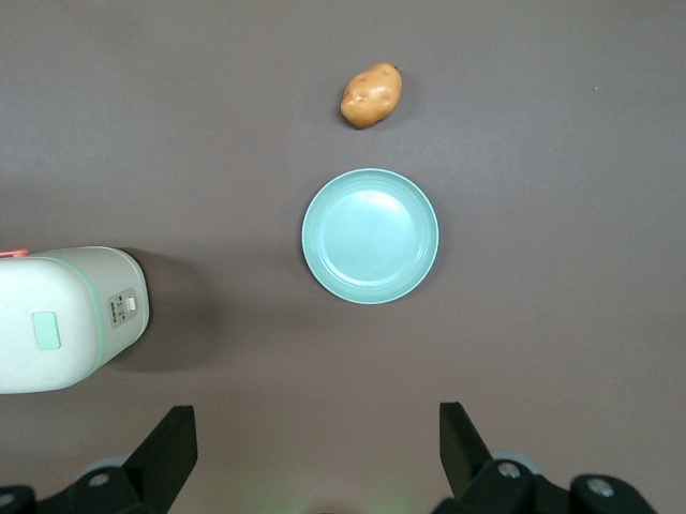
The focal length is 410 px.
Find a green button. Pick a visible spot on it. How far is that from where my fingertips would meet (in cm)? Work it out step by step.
Where the fingertips would meet: at (321, 399), depth ≈ 15.5 cm
Green button: at (44, 320), depth ≈ 46.5 cm
Ahead = object depth - fingertip depth = 46.5 - 15.5 = 31.0 cm
Right of the fingertips ≈ -33.5 cm
Down from the fingertips ≈ 1.8 cm
Distance = sqrt(ahead^2 + right^2 + down^2) = sqrt(31.0^2 + (-33.5)^2 + 1.8^2) = 45.7 cm
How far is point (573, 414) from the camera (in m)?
0.66
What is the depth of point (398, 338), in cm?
64.6
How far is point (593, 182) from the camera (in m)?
0.61
